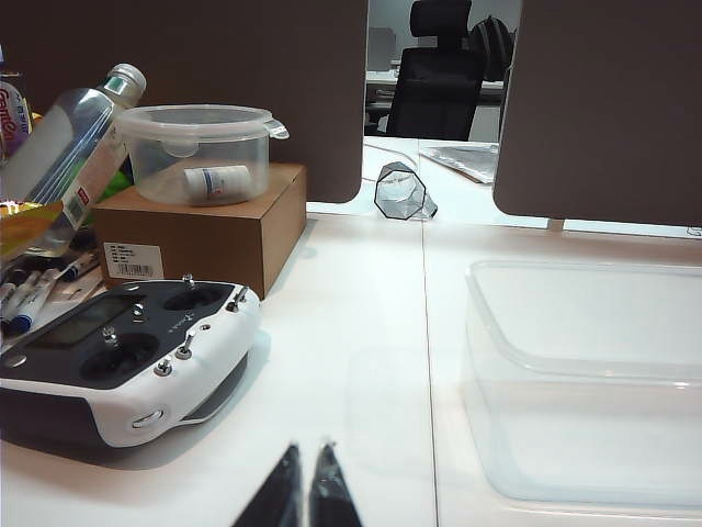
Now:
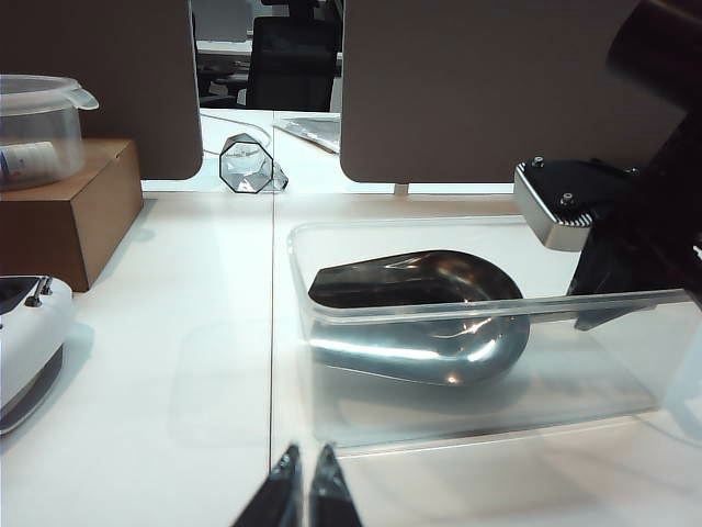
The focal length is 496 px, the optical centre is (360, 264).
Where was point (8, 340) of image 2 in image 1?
[211, 340]
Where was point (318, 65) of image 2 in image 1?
[459, 93]
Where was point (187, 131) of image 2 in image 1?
[350, 159]
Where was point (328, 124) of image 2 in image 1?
[475, 154]
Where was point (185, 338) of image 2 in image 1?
[349, 355]
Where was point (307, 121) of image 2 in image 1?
[454, 150]
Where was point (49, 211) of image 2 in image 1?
[243, 227]
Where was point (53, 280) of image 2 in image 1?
[247, 290]
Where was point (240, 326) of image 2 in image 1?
[399, 350]
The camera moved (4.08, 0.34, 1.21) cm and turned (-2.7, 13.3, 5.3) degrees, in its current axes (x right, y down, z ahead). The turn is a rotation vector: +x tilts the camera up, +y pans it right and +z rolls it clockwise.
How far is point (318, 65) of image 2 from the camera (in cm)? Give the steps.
Same point in image 1: (459, 93)
Lens distortion: small
With the camera's turn undone = (459, 93) rotated by (2.7, -13.3, -5.3) degrees = (326, 66)
Disparity in x = 326 - 318 = 8 px, too small to triangulate
Estimated depth ≈ 221.0 cm
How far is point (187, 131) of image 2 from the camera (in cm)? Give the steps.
Same point in image 1: (350, 159)
Lens distortion: small
With the camera's turn undone = (350, 159) rotated by (2.7, -13.3, -5.3) degrees = (220, 137)
Disparity in x = 220 - 187 = 33 px
Pixels from centre = 220 - 360 = -140 px
Depth = (focal length × move right - pixels from centre × move ahead) / disparity = (496 × 4.08 - (-140) × 1.21) / 33 = (2023.68 - (-169.4)) / 33 = 2193.08 / 33 = 66.5 cm
